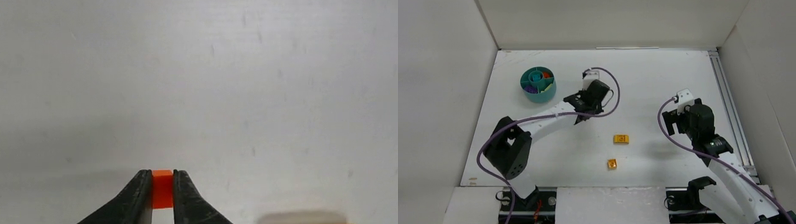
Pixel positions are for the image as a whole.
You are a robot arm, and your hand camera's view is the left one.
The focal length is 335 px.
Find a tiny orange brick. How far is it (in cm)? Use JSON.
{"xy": [161, 188], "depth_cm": 14.3}
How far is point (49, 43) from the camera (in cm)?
19.3
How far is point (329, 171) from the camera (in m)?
0.217
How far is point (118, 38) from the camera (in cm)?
19.5
